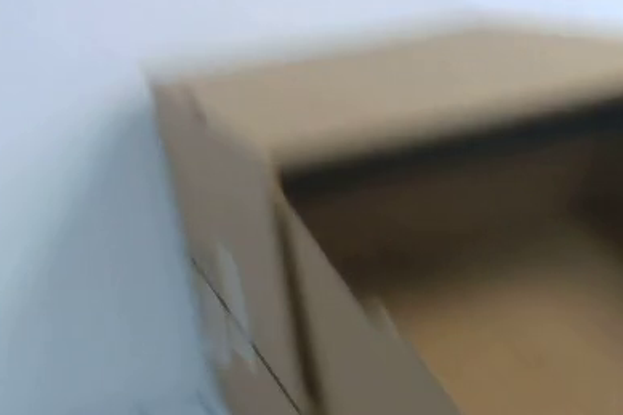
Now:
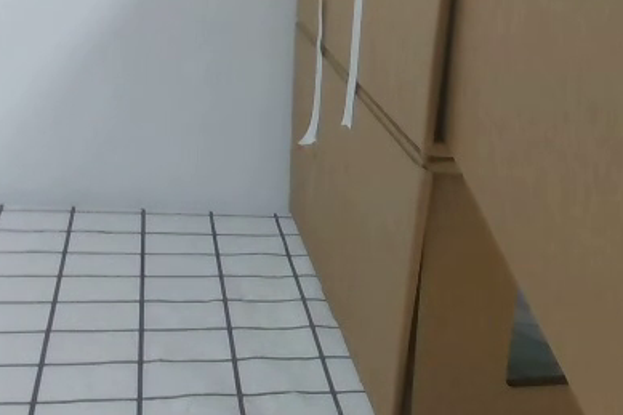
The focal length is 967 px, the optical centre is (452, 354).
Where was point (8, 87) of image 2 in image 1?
out of view
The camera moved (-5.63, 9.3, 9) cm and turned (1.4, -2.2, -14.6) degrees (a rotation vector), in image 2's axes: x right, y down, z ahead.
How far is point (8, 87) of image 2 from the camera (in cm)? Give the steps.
In image 1: out of view, so can't triangulate
Depth by eye ≈ 61.6 cm
